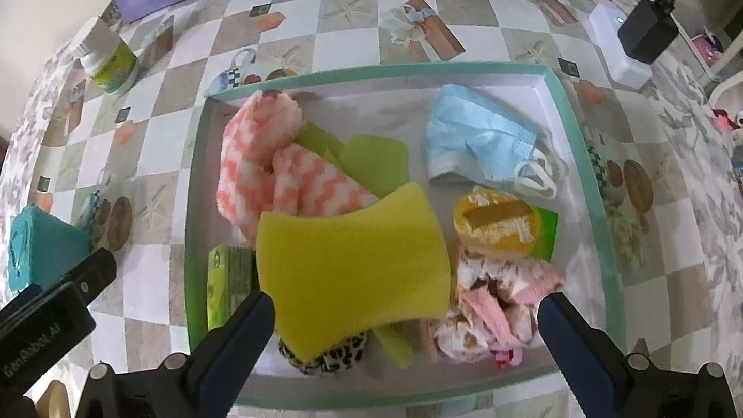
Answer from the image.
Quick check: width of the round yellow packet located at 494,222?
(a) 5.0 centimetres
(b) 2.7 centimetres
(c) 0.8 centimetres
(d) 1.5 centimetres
a
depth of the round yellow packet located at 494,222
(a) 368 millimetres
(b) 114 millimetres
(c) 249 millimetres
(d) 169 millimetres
d
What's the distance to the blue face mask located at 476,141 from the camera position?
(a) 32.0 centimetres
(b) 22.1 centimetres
b
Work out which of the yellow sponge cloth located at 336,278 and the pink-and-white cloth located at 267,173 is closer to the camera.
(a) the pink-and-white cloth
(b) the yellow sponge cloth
b
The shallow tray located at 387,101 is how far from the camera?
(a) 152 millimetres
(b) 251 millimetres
b
